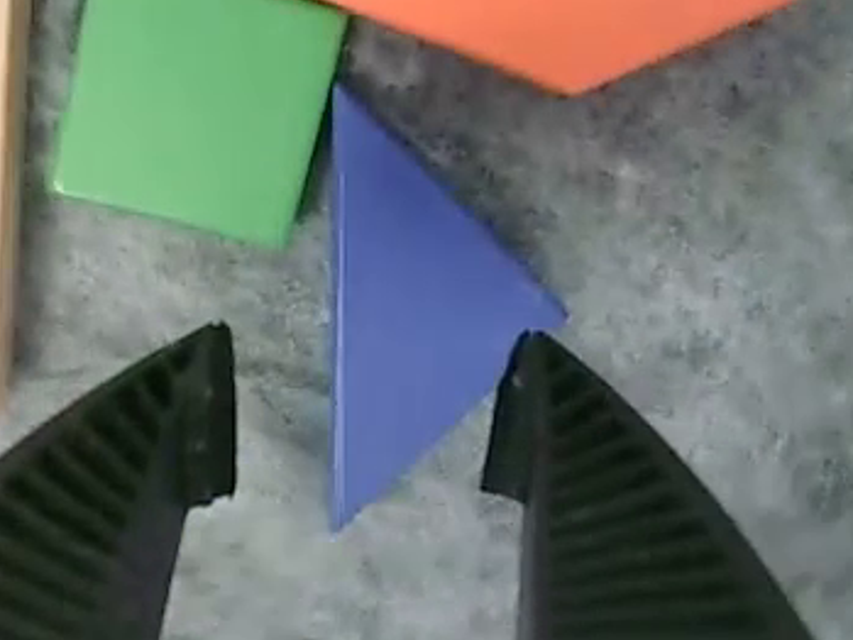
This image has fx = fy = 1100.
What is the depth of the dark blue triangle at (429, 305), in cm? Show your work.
Actual size ~ 3.3 cm
Edges: (331, 305), (558, 305)
Size in pixels = 558 - 331 = 227 px
Distance = focal length * actual size / size in pixels = 1100 * 3.3 / 227 = 16.0 cm
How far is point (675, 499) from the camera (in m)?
0.10
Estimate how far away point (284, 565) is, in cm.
17.9
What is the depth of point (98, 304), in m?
0.17
